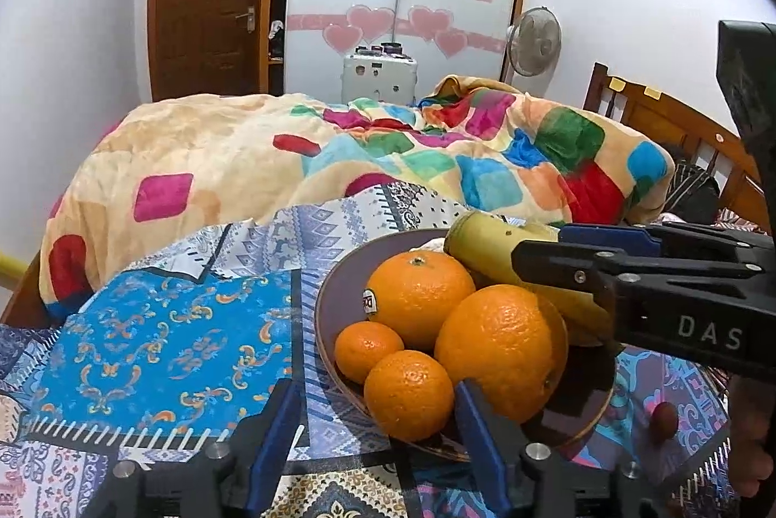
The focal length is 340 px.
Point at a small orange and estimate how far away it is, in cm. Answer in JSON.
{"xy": [408, 393], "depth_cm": 12.1}
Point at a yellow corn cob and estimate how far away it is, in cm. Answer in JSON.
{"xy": [488, 245], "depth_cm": 17.2}
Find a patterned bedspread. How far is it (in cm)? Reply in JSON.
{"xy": [170, 347], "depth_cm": 18.4}
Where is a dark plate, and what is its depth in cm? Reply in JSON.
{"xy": [326, 325], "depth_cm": 18.7}
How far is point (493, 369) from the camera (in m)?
0.122
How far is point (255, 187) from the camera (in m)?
0.412
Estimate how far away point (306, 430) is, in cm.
15.7
